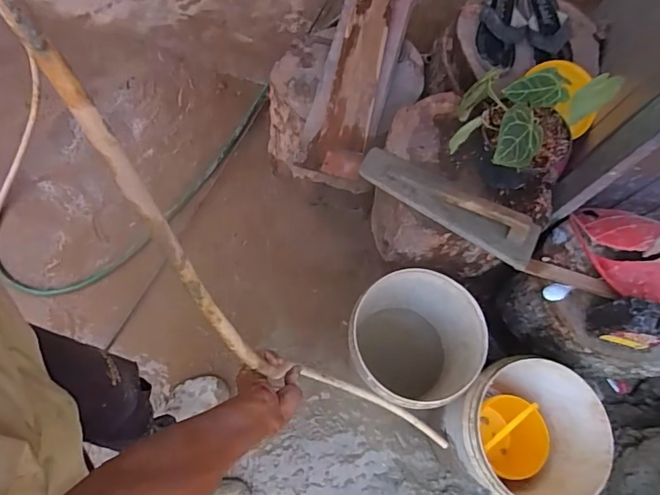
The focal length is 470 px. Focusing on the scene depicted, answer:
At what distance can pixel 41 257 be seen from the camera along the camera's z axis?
1.415m

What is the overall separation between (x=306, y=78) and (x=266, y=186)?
1.339ft

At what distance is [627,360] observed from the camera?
99.7 cm

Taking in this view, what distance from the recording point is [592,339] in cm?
99.8

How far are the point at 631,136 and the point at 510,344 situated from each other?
2.141 feet

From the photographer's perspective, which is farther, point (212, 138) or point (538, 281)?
point (212, 138)

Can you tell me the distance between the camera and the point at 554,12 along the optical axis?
43.28 inches

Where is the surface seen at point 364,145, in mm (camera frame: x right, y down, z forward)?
(84, -251, 1142)

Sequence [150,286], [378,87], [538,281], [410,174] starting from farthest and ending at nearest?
[150,286] > [378,87] > [538,281] > [410,174]

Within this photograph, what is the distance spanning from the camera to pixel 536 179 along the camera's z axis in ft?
3.350

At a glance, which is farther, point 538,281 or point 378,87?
point 378,87

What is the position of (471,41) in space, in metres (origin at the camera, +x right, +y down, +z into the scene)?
(0.336, -0.491, 1.107)

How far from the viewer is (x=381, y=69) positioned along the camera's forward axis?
1.209 m

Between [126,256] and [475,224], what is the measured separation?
3.413 ft

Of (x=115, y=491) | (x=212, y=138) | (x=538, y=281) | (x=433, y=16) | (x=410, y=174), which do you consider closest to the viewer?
(x=115, y=491)

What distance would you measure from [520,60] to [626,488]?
1.069 metres

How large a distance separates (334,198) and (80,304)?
82.1 cm

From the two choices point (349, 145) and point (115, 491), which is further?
point (349, 145)

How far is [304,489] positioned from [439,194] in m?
0.859

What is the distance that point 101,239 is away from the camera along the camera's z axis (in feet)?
4.765

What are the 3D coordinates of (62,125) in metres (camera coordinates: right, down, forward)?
(-0.874, -0.400, 1.529)

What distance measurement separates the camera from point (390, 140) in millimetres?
1039

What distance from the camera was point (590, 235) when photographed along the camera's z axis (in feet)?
3.357
